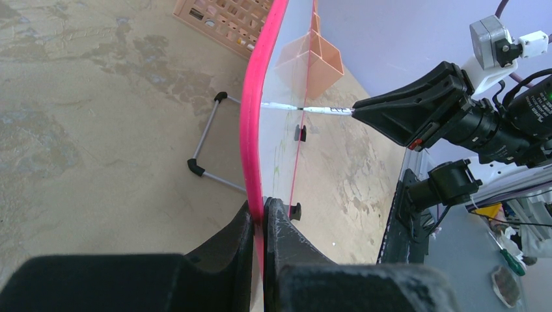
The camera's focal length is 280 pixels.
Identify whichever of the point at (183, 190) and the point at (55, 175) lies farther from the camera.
The point at (183, 190), it's more distant.
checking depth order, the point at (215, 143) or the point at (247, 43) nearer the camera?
The point at (215, 143) is closest.
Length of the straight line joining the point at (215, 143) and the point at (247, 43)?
Estimated: 230 millimeters.
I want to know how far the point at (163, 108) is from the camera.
Depth: 372 millimeters.
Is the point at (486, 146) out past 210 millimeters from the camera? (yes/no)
yes
